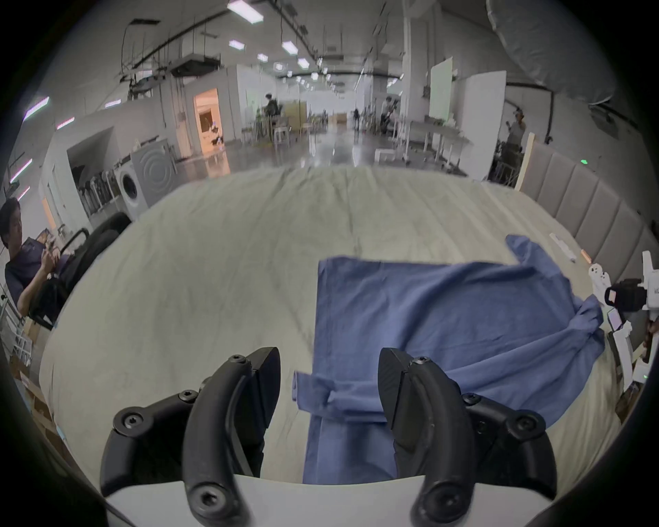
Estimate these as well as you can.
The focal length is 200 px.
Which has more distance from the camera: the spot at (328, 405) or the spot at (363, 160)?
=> the spot at (363, 160)
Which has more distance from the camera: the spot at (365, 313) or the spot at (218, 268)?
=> the spot at (218, 268)
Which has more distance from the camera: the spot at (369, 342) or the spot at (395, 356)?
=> the spot at (369, 342)
